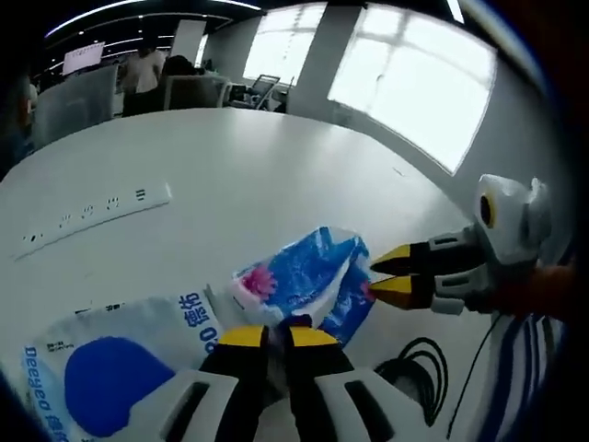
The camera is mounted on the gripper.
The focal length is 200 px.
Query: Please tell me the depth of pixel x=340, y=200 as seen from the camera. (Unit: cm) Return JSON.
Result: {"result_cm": 33.1}
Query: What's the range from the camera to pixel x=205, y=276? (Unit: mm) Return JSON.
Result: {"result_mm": 169}
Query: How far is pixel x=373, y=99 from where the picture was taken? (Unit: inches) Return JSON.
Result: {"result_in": 70.0}
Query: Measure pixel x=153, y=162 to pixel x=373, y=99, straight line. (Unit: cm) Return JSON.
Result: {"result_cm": 250.4}
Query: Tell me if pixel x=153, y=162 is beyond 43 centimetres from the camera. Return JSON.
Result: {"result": false}
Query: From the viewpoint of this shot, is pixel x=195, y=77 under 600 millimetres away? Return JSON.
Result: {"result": false}
